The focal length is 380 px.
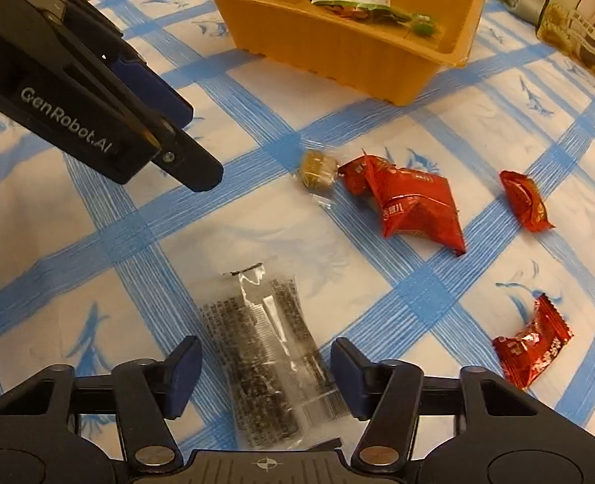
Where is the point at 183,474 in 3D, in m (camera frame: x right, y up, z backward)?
(-0.017, -0.036, -0.050)

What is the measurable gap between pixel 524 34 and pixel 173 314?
0.604m

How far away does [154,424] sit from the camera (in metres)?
0.063

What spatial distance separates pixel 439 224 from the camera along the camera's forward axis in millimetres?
192

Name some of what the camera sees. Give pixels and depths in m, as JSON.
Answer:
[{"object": "orange tray", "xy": [318, 58], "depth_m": 0.267}]

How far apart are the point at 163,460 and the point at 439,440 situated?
0.137 metres

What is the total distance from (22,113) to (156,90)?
10.5 cm

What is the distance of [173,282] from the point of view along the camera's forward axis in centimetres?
17.9

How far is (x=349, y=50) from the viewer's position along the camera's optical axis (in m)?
0.245

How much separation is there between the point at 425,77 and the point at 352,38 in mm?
55

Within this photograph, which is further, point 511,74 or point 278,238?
point 511,74

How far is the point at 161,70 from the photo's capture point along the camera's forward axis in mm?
274

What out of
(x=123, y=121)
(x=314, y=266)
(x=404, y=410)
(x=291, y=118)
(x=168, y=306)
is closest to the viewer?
(x=404, y=410)

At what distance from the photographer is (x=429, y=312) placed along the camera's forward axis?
0.609ft

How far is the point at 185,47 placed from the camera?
0.974 feet

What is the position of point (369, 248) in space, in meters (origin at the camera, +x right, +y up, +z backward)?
(0.038, -0.003, -0.202)

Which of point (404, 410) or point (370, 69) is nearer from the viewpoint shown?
point (404, 410)

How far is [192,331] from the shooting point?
0.167 meters
